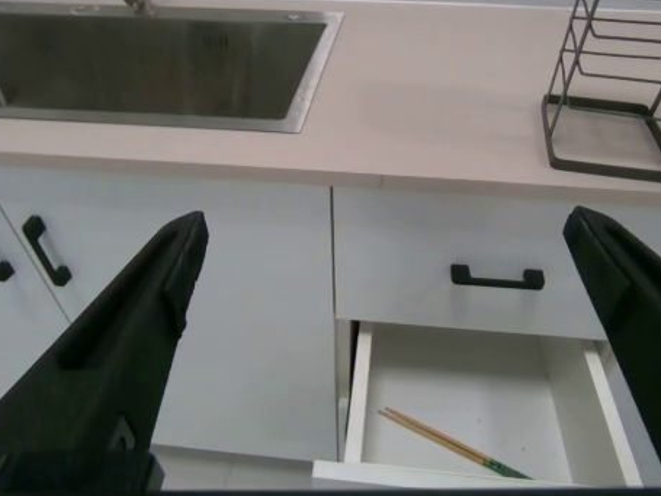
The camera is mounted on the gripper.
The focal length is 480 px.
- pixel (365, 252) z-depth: 529 mm.
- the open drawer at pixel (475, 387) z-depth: 726 mm.
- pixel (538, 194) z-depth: 434 mm.
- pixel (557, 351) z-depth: 697 mm.
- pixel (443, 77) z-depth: 622 mm.
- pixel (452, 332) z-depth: 800 mm.
